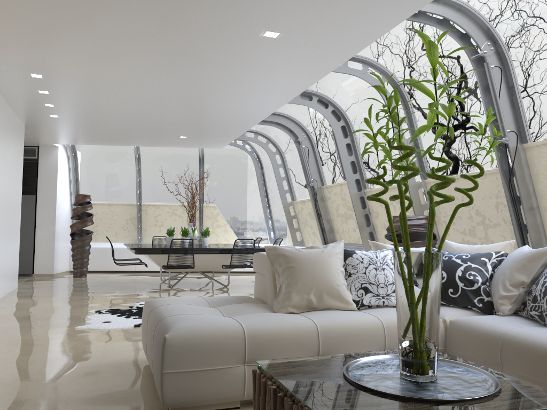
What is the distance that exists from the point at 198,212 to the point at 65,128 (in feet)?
13.6

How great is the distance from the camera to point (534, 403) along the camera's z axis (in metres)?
1.67

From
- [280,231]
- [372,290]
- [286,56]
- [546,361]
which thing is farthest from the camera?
[280,231]

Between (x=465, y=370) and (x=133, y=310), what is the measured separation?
479 cm

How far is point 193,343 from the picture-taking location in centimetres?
259

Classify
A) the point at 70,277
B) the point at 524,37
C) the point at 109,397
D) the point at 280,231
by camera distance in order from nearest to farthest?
the point at 109,397 → the point at 524,37 → the point at 70,277 → the point at 280,231

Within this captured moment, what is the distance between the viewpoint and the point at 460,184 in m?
5.64

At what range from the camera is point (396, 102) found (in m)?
2.02

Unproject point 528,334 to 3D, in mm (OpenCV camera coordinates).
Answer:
(1409, 717, 2622)

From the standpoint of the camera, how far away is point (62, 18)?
422 cm

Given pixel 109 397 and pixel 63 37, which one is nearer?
pixel 109 397

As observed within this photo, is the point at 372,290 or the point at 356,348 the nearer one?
the point at 356,348

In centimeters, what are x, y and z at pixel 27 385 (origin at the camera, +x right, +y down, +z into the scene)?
(-160, 118, 308)

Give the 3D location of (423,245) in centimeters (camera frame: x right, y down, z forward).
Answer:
(163, 44, 514)

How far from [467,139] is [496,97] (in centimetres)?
90

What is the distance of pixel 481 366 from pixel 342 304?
1.22m

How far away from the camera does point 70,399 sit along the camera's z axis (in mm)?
2841

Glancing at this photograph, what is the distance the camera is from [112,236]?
39.5 ft

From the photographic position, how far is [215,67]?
5427 millimetres

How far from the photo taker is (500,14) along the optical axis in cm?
443

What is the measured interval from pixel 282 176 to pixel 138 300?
4984 mm

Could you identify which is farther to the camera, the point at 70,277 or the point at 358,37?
the point at 70,277

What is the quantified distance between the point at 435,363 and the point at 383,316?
3.89ft
